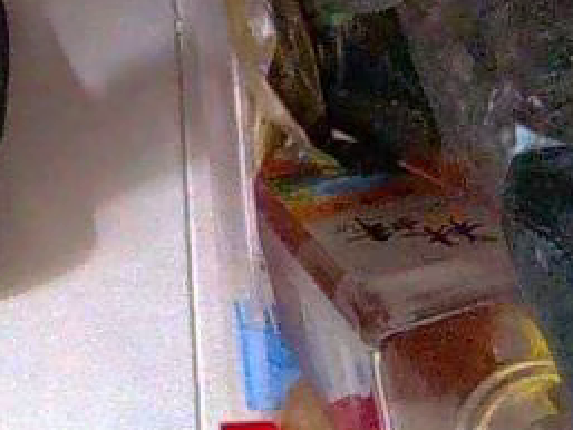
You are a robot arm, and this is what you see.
Input: is the point at (364,203) nearer to camera compared to the point at (12,304)
Output: Yes
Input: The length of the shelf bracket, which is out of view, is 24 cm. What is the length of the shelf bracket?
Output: 24 cm.
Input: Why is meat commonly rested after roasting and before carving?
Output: Resting allows the juices to settle within the meat, so that less is lost when it is carved.
Input: how far away is the spot at (47,335) from the camera in this shot
I need it in cm. Leave out the unit.
Output: 57.2
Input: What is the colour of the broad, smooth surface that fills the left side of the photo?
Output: The surface on the left is white or pale grey.
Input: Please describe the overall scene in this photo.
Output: The photo is a blurry close view of a pale surface on the left and several packaged items on the right. A box-like package with dark markings on its top sits among what appears to be clear, shiny wrapping. Dark objects fill the upper right, and small patches of bright colour appear near the bottom.
Input: Give the depth of the point at (56,192) relative to the camera. I need it in cm. Leave out the unit.
Output: 57.5
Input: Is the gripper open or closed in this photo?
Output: It cannot be determined from this photo, as the gripper's jaws are not clearly visible.
